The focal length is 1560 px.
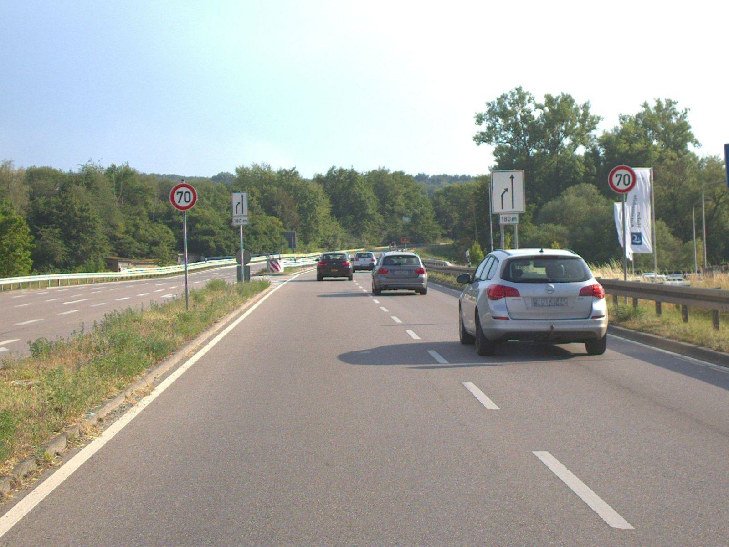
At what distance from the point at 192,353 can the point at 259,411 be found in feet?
22.3

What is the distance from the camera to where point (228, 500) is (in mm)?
9617

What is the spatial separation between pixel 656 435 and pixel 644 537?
4651mm

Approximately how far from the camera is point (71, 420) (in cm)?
1242

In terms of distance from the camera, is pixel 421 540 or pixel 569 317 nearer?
pixel 421 540

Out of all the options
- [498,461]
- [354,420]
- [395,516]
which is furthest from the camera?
[354,420]

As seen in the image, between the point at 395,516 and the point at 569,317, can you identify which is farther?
the point at 569,317

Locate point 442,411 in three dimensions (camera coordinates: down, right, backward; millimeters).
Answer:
(1298, 738, -14824)

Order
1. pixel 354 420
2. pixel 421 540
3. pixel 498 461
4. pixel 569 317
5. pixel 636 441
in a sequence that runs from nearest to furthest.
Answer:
pixel 421 540
pixel 498 461
pixel 636 441
pixel 354 420
pixel 569 317

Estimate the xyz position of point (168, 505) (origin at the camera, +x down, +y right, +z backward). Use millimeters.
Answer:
(1401, -1192, -9471)

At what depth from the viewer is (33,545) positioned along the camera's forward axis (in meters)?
8.14

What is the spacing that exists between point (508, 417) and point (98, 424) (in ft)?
12.4

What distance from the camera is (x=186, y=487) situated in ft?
33.0

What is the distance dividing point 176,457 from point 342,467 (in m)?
1.38

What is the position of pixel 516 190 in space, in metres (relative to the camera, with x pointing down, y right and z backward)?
(-3.10, 5.75, -59.04)

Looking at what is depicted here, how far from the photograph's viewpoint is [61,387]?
15220 mm

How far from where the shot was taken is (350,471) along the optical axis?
10.8 metres

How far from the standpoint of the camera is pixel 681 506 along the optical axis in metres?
9.34

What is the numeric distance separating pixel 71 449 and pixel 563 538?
451cm

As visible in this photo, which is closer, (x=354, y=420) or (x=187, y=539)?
(x=187, y=539)

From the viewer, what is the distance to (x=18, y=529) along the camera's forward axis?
8.57m

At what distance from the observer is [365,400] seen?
1588cm

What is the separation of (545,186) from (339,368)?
39844 millimetres
